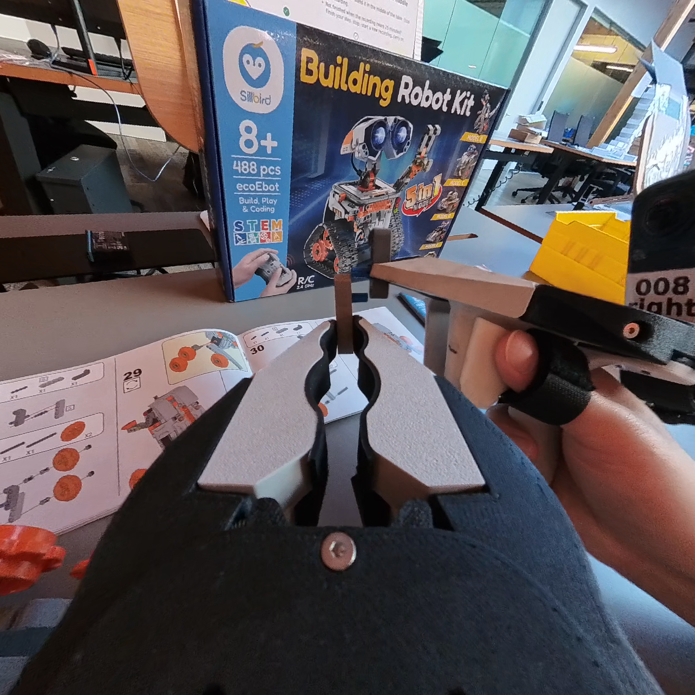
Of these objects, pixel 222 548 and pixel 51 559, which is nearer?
pixel 222 548

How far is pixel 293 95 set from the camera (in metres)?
0.23

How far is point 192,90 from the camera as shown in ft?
0.73

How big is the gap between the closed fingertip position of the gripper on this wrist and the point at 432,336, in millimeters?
47

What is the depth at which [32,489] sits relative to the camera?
0.17 meters

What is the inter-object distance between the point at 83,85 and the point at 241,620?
157.1 cm

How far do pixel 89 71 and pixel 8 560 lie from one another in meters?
1.57

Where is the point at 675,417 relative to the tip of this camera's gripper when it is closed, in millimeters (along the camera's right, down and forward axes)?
(179, 52, 5)

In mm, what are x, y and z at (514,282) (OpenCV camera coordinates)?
(66, -25, 115)

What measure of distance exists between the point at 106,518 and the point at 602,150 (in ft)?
17.37

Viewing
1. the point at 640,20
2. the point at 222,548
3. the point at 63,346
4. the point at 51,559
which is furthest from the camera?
the point at 640,20

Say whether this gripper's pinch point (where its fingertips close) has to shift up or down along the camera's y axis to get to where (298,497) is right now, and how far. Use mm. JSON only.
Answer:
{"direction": "down", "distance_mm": 53}

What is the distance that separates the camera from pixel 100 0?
950 millimetres

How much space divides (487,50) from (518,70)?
2.758 feet

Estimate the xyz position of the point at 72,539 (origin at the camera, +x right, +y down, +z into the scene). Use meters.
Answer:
(-0.146, 0.102, 0.155)

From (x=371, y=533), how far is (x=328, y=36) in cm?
30.6

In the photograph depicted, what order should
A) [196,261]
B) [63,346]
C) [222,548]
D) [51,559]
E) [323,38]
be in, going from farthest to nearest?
[196,261], [63,346], [323,38], [51,559], [222,548]

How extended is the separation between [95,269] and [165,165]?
3047 mm

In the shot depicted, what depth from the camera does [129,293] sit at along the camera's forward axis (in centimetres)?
30.2

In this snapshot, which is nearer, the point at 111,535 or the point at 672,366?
the point at 111,535

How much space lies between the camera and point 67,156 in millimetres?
1201

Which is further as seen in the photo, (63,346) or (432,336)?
(63,346)

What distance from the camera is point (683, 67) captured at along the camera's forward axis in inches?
187.94

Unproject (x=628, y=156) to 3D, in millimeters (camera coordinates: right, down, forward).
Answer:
(3433, -2328, 3561)

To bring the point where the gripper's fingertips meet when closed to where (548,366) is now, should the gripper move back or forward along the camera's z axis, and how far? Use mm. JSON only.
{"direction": "back", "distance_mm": 38}

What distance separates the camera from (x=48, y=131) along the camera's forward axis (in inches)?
49.16

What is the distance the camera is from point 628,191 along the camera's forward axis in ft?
11.24
